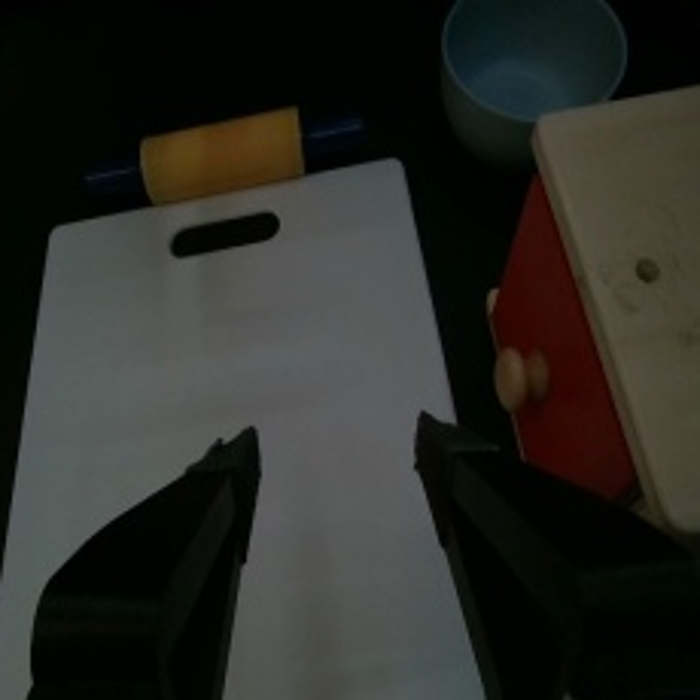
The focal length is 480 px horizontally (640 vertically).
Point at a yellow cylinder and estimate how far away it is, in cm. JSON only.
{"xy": [257, 150], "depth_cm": 32.3}
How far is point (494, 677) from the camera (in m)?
0.10
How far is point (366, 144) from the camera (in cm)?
35.6
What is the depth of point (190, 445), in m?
0.28
